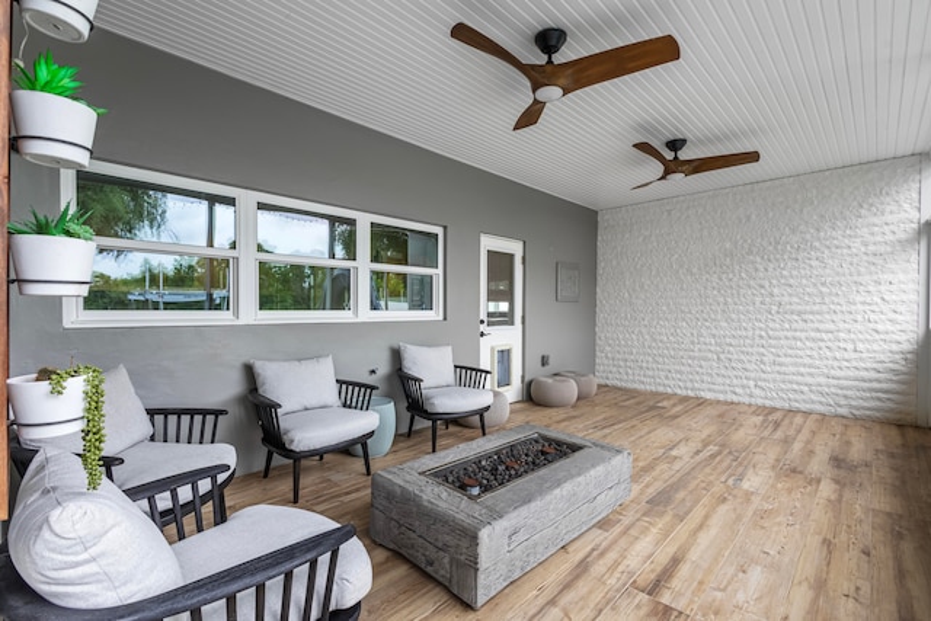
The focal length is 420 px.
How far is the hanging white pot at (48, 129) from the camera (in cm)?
91.8
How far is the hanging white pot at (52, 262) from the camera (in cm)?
93.4
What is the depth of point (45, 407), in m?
0.916
